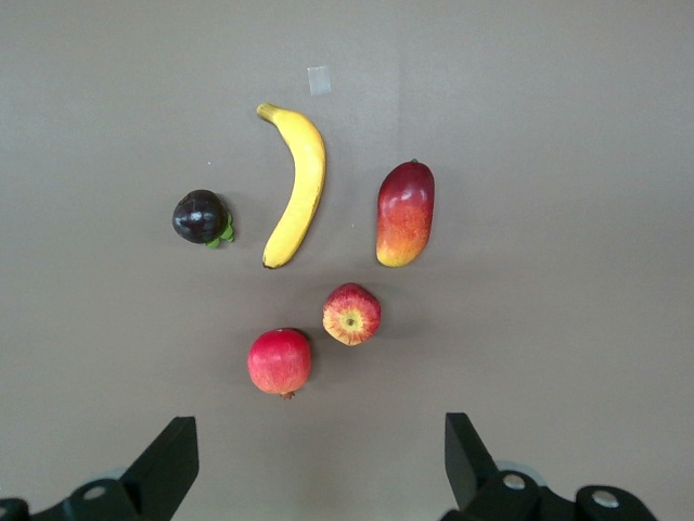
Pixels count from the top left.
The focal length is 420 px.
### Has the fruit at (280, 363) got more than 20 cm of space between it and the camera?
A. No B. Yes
B

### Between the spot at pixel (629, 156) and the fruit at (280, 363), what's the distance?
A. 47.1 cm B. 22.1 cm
A

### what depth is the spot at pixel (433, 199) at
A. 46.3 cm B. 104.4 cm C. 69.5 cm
A

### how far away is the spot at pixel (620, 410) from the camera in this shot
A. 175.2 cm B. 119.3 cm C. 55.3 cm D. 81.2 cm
C

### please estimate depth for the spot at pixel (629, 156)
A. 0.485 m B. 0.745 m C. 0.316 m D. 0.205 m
A

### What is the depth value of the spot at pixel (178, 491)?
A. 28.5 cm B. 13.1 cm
B

